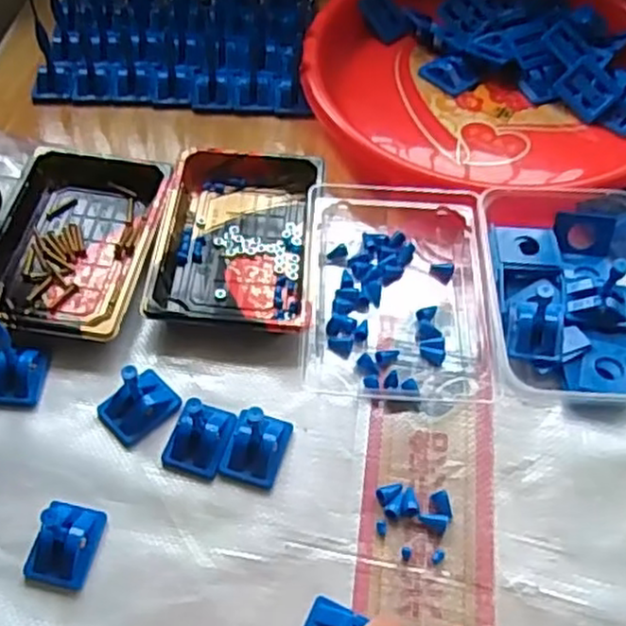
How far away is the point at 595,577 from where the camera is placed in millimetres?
397

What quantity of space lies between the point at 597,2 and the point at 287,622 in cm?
58.0

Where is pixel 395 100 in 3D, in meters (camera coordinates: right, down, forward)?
(0.069, -0.179, 0.627)

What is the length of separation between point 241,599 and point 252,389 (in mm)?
131

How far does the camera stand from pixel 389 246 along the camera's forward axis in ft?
1.722

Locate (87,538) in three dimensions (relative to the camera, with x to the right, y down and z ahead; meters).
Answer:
(-0.123, 0.123, 0.378)

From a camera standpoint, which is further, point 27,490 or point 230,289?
point 230,289

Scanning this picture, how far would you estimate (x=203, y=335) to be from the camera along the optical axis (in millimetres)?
485

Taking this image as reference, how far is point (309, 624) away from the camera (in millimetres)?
368

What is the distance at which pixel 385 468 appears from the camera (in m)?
0.427

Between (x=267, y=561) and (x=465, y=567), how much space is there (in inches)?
4.28

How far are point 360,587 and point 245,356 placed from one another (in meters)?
0.166

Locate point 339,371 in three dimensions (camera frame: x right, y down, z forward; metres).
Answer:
(0.016, 0.038, 0.467)

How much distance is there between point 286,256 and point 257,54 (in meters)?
0.226

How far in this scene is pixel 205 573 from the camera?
0.383m

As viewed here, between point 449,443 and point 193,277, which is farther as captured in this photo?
point 193,277

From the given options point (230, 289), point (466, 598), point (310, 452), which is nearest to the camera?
point (466, 598)

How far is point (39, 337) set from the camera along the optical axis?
0.463 metres

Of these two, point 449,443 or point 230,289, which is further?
point 230,289

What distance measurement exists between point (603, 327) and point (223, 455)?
26.2 cm

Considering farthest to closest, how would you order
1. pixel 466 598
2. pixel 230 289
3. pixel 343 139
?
pixel 343 139
pixel 230 289
pixel 466 598

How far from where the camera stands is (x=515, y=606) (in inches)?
15.06

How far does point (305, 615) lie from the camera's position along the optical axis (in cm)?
37.1
